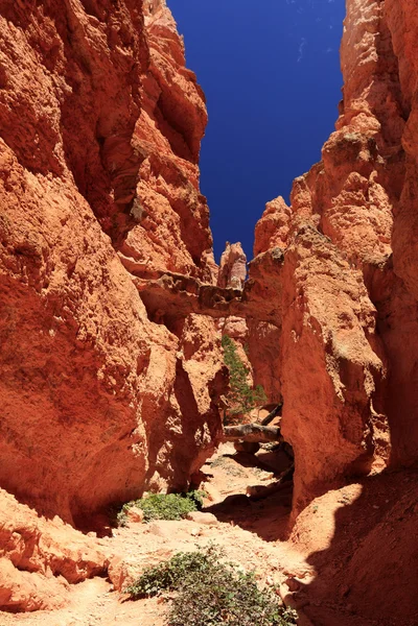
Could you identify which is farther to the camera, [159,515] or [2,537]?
[159,515]

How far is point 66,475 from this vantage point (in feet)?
25.2

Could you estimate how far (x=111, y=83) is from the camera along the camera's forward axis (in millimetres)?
9125

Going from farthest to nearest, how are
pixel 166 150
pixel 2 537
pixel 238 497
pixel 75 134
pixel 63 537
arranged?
pixel 166 150 → pixel 238 497 → pixel 75 134 → pixel 63 537 → pixel 2 537

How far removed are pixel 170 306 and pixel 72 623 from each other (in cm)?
1147

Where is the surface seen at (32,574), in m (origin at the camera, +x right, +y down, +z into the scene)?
(-2.27, 3.38, 5.81)

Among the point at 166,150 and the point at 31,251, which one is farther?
the point at 166,150

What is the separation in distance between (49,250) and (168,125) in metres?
17.0

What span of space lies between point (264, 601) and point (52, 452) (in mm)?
3792

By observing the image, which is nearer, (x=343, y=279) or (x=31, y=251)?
(x=31, y=251)

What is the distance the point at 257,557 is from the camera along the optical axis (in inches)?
344

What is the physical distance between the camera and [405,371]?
1145cm

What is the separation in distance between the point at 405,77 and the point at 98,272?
19.7m

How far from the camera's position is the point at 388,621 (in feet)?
18.5

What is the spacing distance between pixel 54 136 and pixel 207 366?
37.0ft

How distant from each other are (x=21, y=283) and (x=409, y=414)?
9.37m

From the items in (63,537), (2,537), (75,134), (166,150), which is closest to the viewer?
(2,537)

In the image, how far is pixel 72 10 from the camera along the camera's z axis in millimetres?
8203

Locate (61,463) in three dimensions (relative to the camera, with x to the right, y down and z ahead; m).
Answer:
(-2.44, 2.49, 7.43)

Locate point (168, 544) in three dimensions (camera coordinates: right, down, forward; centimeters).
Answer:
(-79, 454, 884)

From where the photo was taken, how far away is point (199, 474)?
16.5 metres

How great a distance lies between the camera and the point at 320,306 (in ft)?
37.6

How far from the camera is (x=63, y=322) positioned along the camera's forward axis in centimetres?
688
